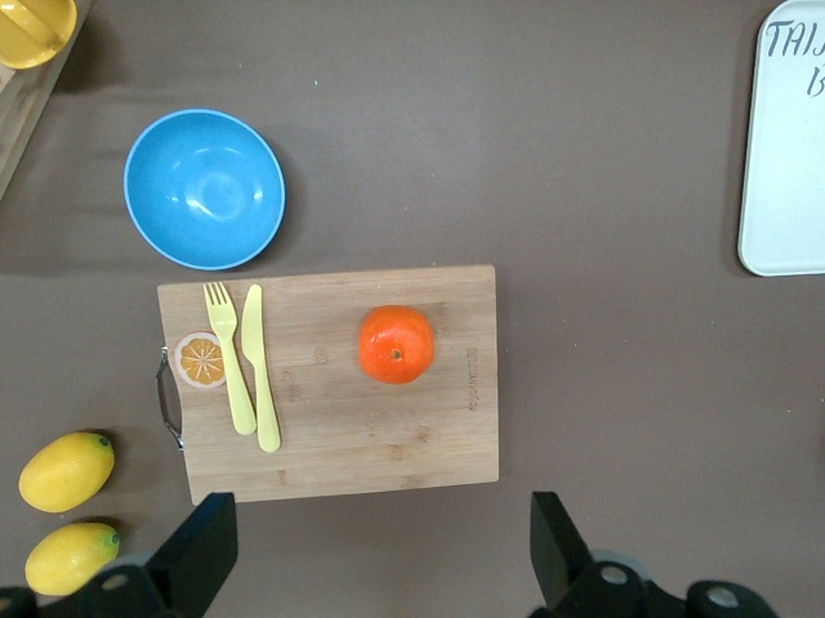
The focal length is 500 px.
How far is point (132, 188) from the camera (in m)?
0.421
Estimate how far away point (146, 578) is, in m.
0.105
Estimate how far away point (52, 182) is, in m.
0.462
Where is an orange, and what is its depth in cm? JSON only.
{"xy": [396, 343], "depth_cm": 44.6}
